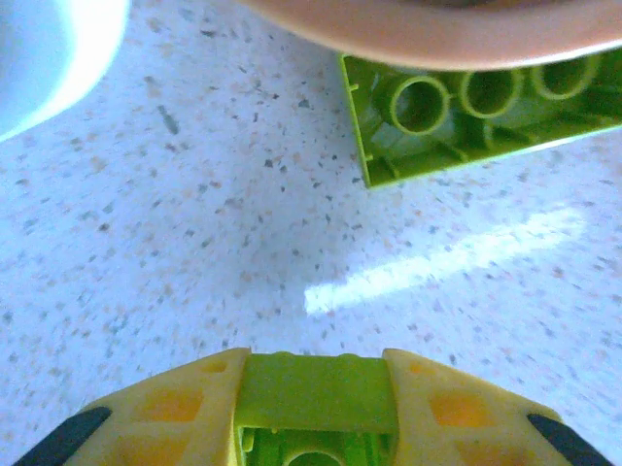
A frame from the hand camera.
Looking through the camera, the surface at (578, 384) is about 0.14 m away.
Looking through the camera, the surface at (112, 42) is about 0.10 m away.
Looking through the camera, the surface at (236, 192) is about 0.12 m away.
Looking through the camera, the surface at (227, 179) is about 0.11 m away.
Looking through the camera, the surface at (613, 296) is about 0.13 m away.
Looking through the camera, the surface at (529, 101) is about 0.09 m away.
